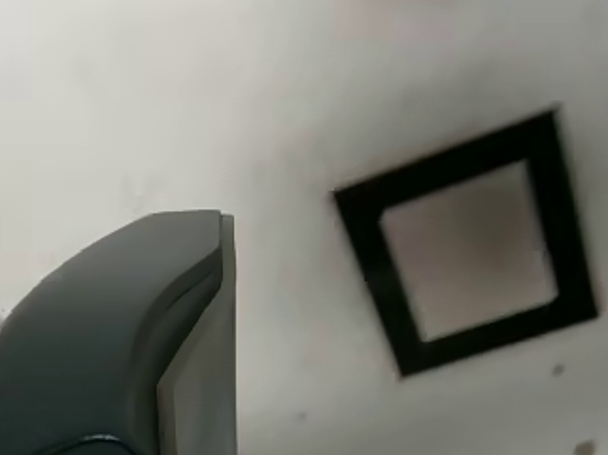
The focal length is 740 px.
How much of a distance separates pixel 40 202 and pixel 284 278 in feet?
0.375

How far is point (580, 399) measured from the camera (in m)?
0.371

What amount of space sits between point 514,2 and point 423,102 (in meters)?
0.047

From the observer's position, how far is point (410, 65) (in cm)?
30.2

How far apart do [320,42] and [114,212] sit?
112mm

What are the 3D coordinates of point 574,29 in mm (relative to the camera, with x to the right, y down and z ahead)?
(100, -73, 300)

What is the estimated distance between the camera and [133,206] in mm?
320

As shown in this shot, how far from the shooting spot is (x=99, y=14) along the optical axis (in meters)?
0.288

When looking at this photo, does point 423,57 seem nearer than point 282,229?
Yes

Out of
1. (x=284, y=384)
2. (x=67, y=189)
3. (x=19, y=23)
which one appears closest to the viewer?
(x=19, y=23)

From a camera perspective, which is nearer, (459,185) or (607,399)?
(459,185)

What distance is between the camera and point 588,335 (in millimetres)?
356

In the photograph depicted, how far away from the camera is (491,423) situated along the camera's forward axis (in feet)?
1.233

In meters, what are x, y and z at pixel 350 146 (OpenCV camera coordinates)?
(0.018, -0.033, 0.314)

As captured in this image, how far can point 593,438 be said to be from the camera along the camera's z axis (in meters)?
0.381

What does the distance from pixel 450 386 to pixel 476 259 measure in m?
0.069

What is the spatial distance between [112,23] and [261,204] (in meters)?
0.096

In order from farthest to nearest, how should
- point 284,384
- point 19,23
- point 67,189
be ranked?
1. point 284,384
2. point 67,189
3. point 19,23

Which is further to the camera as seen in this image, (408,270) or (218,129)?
(408,270)

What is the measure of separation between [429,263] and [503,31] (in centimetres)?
9.9

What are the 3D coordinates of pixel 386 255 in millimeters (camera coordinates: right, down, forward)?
(36, 13, 336)

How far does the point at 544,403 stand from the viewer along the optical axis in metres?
0.372

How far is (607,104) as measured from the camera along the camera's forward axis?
12.30 inches
